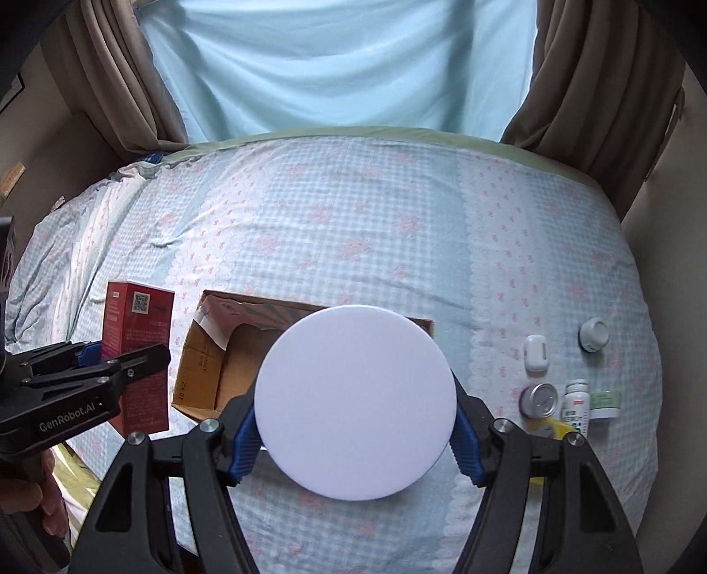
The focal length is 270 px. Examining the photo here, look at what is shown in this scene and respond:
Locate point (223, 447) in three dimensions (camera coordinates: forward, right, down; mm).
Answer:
(67, -39, 44)

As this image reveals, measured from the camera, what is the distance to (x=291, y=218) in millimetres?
508

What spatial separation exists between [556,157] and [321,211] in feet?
2.330

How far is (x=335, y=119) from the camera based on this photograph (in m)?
0.812

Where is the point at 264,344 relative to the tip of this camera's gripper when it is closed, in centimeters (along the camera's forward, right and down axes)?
(27.2, -13.8, 2.8)

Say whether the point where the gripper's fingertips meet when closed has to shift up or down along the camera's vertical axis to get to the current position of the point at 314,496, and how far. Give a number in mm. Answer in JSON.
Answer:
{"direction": "down", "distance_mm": 235}

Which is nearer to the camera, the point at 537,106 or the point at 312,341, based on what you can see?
the point at 312,341

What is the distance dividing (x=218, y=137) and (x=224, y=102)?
202mm

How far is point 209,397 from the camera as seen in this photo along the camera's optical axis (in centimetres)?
34.9

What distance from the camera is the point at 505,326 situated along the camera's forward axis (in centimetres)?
38.0

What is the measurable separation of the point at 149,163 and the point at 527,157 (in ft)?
3.982

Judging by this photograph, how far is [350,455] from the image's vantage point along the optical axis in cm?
7.5

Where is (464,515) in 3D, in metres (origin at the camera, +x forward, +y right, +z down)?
(0.269, 0.158, 0.301)

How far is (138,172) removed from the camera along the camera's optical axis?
0.640 metres

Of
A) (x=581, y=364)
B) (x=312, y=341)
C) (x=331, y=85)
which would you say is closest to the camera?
(x=312, y=341)

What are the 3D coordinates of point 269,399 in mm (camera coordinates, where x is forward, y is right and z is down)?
(82, -27, 32)

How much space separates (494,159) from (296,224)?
495 millimetres

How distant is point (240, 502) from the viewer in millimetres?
300

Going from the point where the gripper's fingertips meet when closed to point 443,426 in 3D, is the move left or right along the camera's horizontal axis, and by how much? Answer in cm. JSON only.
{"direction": "right", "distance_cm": 2.8}

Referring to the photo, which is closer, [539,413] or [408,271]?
[539,413]

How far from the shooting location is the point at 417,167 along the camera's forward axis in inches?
21.07

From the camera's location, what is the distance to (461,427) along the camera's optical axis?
3.11 inches

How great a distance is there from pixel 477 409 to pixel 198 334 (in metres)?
0.365

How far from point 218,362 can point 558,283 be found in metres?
0.605

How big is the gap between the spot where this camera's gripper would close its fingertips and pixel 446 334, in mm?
296

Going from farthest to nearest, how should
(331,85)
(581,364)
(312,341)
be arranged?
(331,85) > (581,364) > (312,341)

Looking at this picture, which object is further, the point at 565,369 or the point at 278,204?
the point at 278,204
